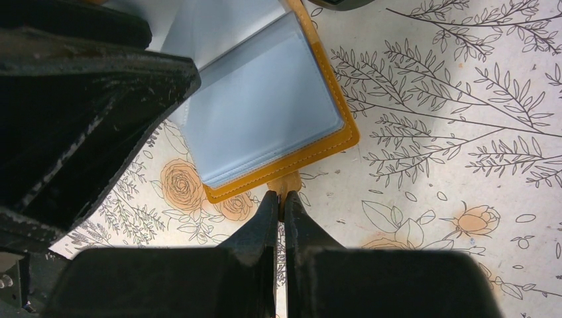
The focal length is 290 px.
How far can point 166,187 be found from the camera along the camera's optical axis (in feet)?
0.695

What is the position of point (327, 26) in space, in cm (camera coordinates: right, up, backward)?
(2.4, 7.3, -15.3)

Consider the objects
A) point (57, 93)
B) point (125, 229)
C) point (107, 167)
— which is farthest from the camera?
point (125, 229)

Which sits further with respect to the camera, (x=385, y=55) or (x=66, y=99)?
(x=385, y=55)

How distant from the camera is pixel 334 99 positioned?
14.8 cm

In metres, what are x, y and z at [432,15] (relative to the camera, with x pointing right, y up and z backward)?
(0.072, 0.071, -0.138)

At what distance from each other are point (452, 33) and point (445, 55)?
0.034 feet

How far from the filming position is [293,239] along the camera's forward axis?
84 millimetres

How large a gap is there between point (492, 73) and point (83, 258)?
0.168 meters

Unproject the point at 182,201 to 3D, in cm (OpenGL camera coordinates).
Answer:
(-7.4, -2.9, -21.0)

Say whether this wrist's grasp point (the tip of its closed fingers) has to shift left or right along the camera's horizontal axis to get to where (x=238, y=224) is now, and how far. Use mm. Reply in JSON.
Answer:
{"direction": "left", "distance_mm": 30}

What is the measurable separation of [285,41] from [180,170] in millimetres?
116

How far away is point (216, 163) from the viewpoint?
6.61 inches

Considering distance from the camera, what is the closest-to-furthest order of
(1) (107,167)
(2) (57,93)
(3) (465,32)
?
(2) (57,93) < (1) (107,167) < (3) (465,32)

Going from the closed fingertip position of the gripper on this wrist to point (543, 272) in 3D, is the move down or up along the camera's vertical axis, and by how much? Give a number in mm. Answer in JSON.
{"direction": "down", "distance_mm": 39}

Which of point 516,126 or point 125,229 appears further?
point 125,229

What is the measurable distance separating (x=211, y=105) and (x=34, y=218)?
9.6cm

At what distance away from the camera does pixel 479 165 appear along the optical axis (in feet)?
0.475

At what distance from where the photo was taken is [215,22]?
14.9 cm

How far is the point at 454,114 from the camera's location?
0.143 meters

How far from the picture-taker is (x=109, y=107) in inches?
3.91

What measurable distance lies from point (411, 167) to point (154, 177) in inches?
6.96

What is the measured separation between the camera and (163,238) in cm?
22.4

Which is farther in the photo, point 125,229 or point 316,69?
point 125,229

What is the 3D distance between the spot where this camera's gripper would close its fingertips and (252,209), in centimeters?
5.0

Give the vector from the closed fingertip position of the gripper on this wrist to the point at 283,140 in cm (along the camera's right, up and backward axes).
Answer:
(0.1, 3.0, -0.7)

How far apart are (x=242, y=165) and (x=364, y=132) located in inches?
2.77
